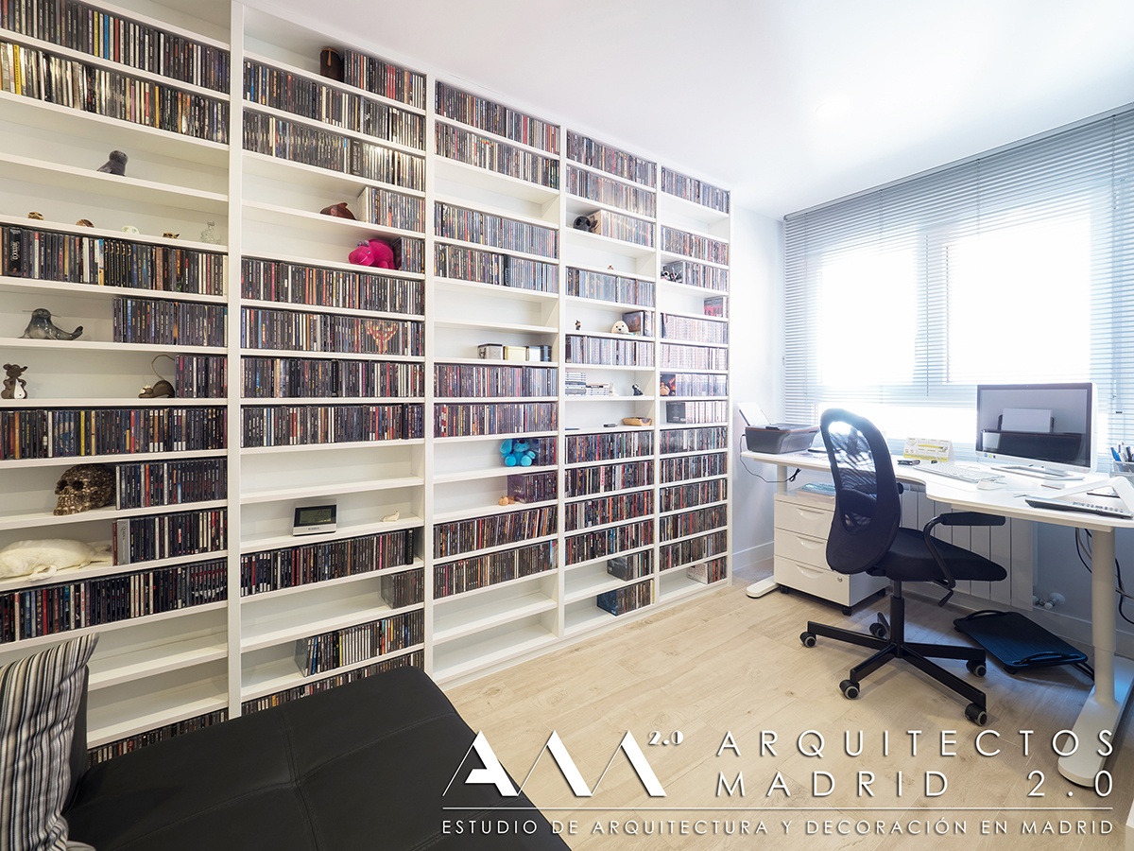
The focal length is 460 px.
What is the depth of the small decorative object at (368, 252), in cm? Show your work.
Edges: (348, 254), (394, 260)
Real size ≈ 17.4 cm
Size in pixels = √((394 - 348)² + (260 - 254)²) = 46 px
Distance = focal length · real size / size in pixels = 460 · 17.4 / 46 = 174.0 cm
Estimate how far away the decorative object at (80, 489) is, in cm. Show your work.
Edges: (54, 489), (115, 489)
Real size ≈ 17.5 cm
Size in pixels = 115 - 54 = 61 px
Distance = focal length · real size / size in pixels = 460 · 17.5 / 61 = 132.0 cm
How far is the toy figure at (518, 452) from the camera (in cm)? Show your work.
Edges: (499, 450), (537, 450)
Real size ≈ 17.3 cm
Size in pixels = 537 - 499 = 38 px
Distance = focal length · real size / size in pixels = 460 · 17.3 / 38 = 209.4 cm
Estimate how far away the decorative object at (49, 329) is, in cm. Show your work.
Edges: (25, 328), (83, 331)
Real size ≈ 16.0 cm
Size in pixels = √((83 - 25)² + (331 - 328)²) = 58 px
Distance = focal length · real size / size in pixels = 460 · 16.0 / 58 = 126.9 cm
